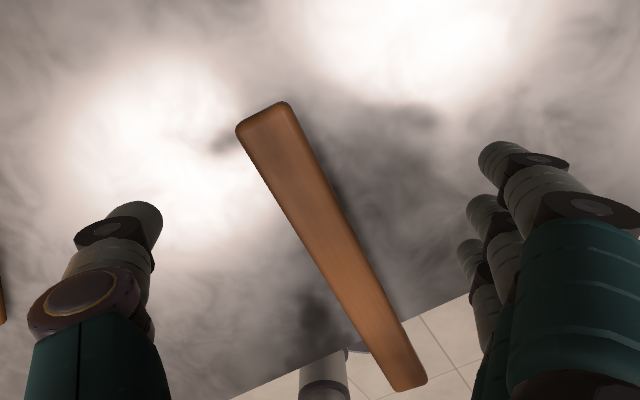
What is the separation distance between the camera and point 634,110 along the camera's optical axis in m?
0.255

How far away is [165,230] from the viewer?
29.5cm

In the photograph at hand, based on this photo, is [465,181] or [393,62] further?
[465,181]

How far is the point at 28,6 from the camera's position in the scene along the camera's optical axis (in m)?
0.208

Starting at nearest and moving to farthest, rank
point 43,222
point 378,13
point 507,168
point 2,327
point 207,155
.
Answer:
1. point 507,168
2. point 378,13
3. point 207,155
4. point 43,222
5. point 2,327

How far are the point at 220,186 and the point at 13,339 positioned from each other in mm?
342

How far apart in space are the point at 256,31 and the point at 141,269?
0.181 meters

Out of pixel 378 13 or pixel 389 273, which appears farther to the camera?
pixel 389 273

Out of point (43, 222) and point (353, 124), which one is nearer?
point (353, 124)

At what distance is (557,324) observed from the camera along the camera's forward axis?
0.062 m

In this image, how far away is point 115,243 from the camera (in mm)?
148

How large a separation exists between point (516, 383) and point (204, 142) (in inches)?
10.08

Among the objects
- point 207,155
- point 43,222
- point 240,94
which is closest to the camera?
point 240,94

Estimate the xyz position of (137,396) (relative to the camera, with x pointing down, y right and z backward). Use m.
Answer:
(0.056, -0.052, -0.084)

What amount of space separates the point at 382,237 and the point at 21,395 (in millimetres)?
539

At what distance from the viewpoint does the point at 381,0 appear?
0.700ft

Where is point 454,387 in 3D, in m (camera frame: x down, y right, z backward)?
(1.222, 0.876, -1.919)

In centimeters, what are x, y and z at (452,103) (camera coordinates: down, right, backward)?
(-8.1, 11.2, -24.8)

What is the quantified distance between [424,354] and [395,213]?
1.809 m

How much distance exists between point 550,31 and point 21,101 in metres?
0.420

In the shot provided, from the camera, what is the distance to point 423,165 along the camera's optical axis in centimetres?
27.2

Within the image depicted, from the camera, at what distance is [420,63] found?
233 mm

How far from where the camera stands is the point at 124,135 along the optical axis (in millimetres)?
251
